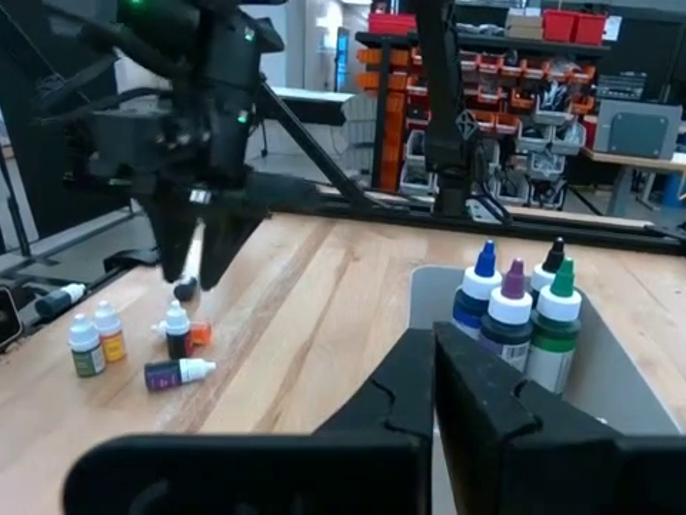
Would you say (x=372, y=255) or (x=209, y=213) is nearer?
(x=209, y=213)

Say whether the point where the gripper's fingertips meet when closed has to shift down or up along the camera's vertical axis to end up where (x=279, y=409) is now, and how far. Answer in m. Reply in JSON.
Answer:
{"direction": "down", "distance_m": 0.090}

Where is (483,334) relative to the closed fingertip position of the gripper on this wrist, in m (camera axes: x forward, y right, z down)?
(0.189, 0.072, 0.031)

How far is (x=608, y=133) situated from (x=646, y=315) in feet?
5.989

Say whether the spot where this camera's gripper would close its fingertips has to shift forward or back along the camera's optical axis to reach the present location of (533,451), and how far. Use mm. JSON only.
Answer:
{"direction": "back", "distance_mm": 59}

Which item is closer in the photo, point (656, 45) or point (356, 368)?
point (356, 368)

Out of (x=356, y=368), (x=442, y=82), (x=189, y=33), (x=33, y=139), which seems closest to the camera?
(x=189, y=33)

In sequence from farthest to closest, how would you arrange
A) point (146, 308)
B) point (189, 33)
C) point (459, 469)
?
point (146, 308) → point (189, 33) → point (459, 469)

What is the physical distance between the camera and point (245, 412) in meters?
0.332

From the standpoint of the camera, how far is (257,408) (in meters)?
0.337

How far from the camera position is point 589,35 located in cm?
189.4

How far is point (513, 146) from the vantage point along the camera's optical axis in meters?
2.080

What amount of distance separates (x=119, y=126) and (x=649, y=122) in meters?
2.237

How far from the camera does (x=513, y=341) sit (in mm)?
284

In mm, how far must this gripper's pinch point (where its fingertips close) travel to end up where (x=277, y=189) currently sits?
230

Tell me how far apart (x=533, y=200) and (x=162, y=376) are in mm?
2104

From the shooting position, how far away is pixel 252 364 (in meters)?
0.385

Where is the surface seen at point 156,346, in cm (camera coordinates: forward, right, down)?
(40.3, -15.5, 7.5)

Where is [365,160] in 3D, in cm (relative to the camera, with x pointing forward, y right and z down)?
(269.1, 13.3, -55.8)

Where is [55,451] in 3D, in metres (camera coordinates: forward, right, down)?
(0.298, -0.175, 0.119)

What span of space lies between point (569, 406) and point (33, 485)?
0.315 metres

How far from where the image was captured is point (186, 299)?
47.5cm

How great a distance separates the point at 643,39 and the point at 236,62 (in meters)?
4.368

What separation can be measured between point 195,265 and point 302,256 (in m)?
0.126

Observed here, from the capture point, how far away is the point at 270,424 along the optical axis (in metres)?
0.322

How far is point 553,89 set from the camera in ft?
6.387

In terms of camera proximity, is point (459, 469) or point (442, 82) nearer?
point (459, 469)
